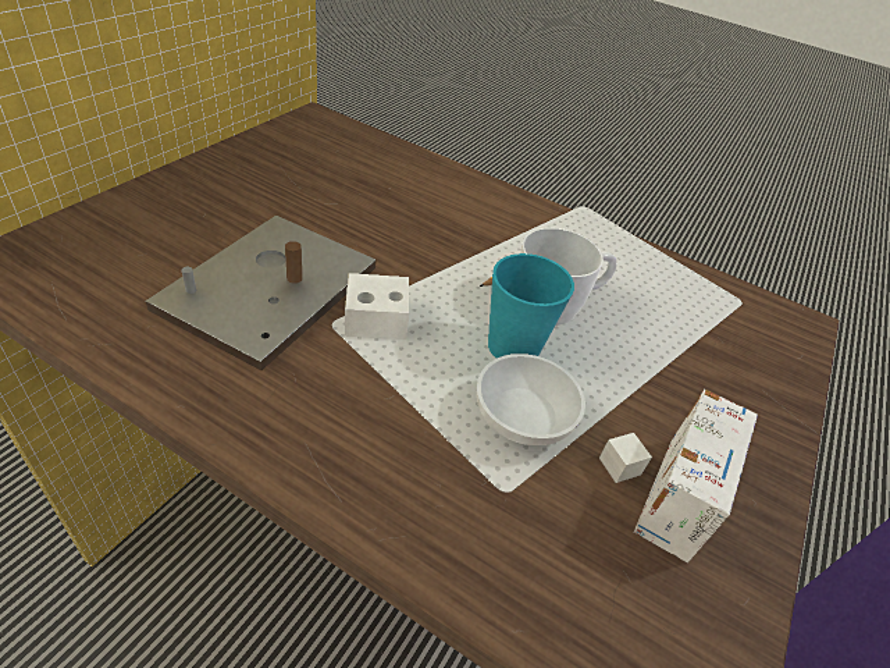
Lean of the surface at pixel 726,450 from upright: 90 deg
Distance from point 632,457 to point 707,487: 8.0 centimetres
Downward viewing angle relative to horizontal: 43 deg
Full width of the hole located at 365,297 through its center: 1.7 centimetres
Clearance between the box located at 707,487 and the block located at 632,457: 1.2 centimetres
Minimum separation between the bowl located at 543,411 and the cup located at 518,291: 1.2 centimetres
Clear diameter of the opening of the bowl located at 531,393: 9.2 centimetres
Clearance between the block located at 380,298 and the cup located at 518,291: 8.0 centimetres
